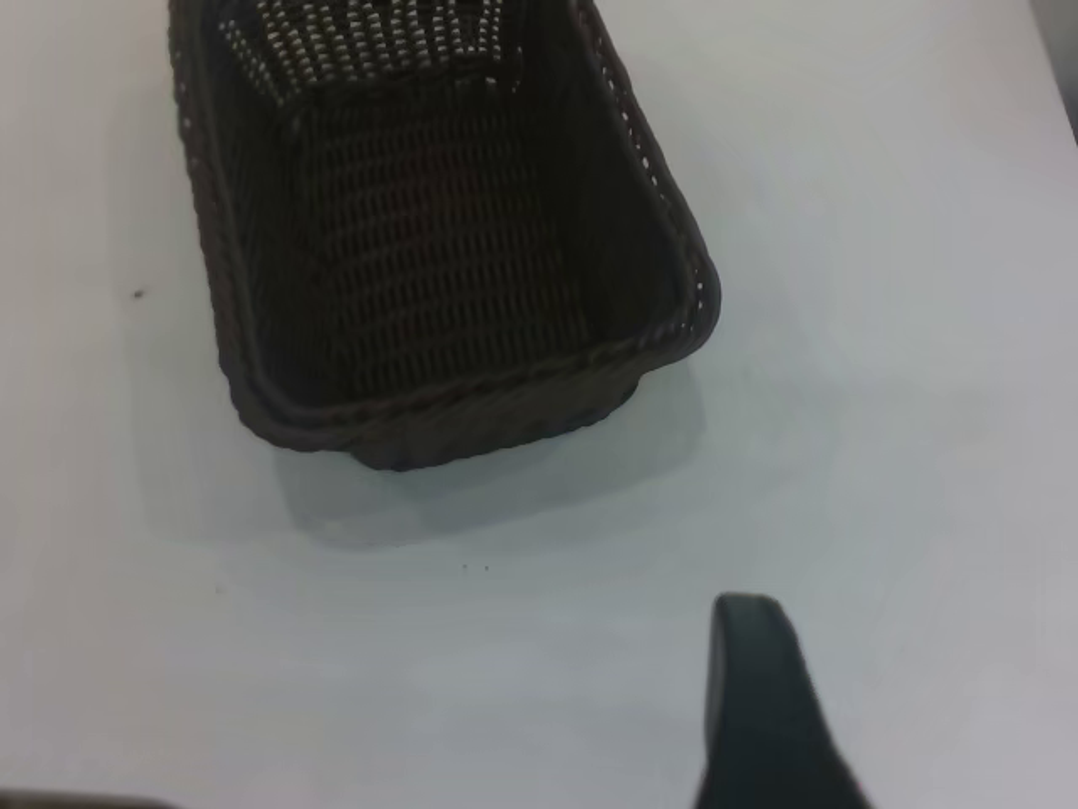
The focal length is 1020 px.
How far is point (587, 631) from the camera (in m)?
0.432
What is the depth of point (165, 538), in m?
0.452
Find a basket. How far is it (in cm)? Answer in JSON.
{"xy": [423, 236], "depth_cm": 53.2}
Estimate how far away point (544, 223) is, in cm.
54.0
